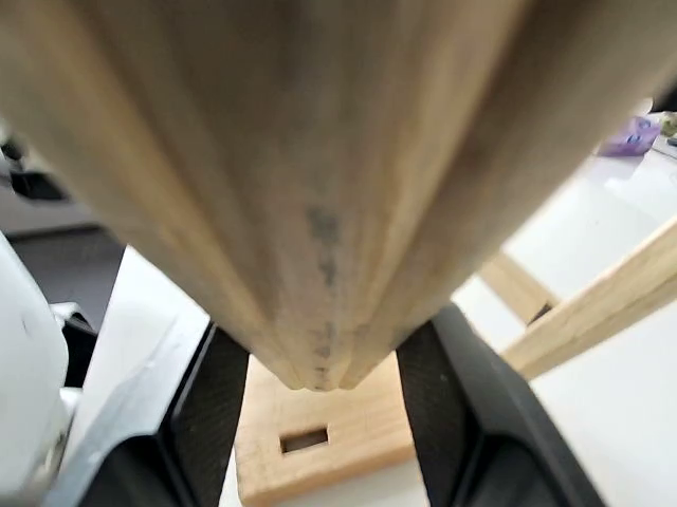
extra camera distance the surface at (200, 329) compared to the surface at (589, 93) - 0.035 meters.
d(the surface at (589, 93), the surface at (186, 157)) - 0.044 meters.
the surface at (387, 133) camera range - 0.035 meters.
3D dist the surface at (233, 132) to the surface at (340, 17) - 0.015 meters.
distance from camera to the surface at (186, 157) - 0.037 meters.
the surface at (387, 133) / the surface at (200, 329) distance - 0.054 meters.
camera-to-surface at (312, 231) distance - 0.045 meters.
